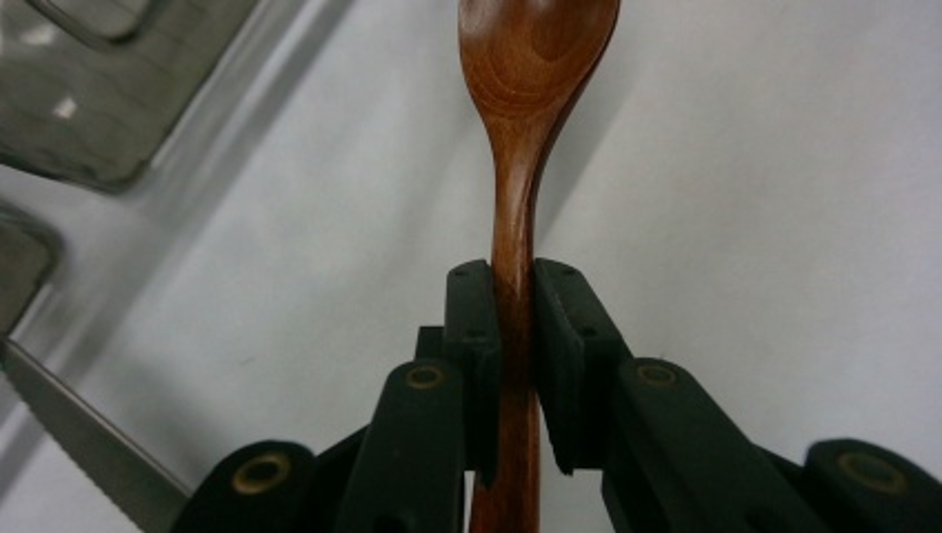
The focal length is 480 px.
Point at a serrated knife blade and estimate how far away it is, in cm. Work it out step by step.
Location: (138, 485)
Opposite edges: (68, 453), (104, 417)
Size in the image = √((104 - 68)² + (453 - 417)²) = 51 px
Physical size ≈ 1.3 cm
Distance from the camera = focal length × physical size / size in the image = 480 × 1.3 / 51 = 12.2 cm
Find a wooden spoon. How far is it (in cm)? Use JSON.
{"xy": [534, 41], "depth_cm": 9.6}
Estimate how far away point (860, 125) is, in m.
0.15
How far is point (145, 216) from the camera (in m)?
0.14
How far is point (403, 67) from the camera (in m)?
0.15
